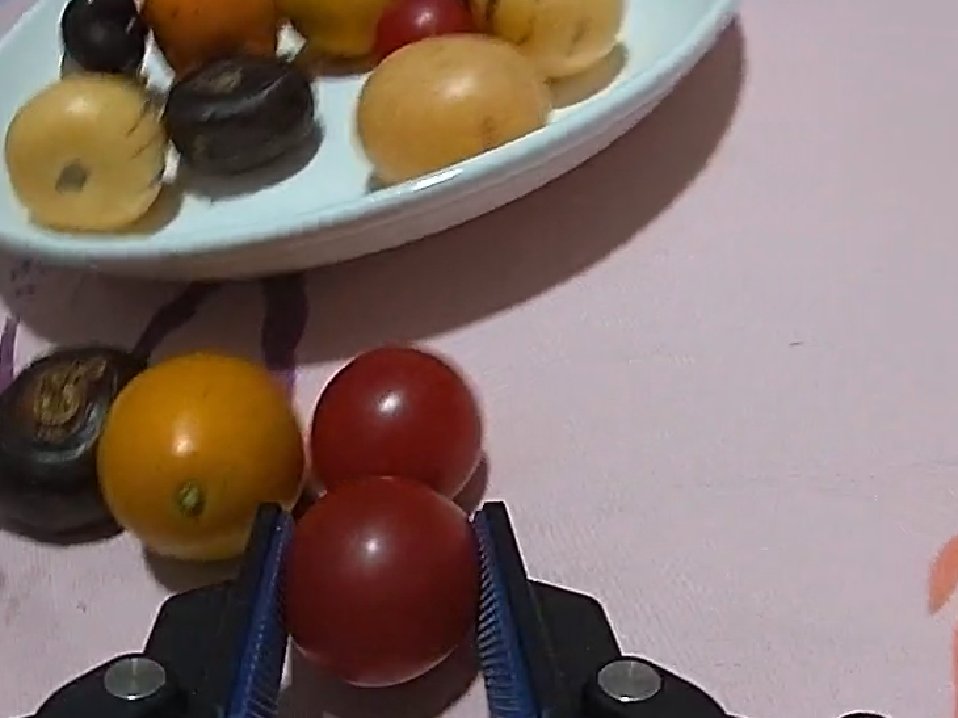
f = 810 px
Q: Moving a pointer rightward across the image, is the red tomato at (382, 569) reached after the dark wrinkled fruit at (236, 113)?
A) yes
B) no
A: A
Q: From the camera's view, the space between the red tomato at (382, 569) and the orange fruit at (200, 439) lies on which side of the orange fruit at (200, 439), left or right?
A) left
B) right
A: B
Q: Of the statements the dark wrinkled fruit at (236, 113) is nearer or the orange fruit at (200, 439) is nearer, regarding closeness to the lens, which one holds?
A) the dark wrinkled fruit is nearer
B) the orange fruit is nearer
A: B
Q: Using a heat-style depth colormap where near is light and far is dark, would the orange fruit at (200, 439) or the dark wrinkled fruit at (236, 113) be the darker patch? Choose the orange fruit at (200, 439) or the dark wrinkled fruit at (236, 113).
A) the dark wrinkled fruit
B) the orange fruit
A: A
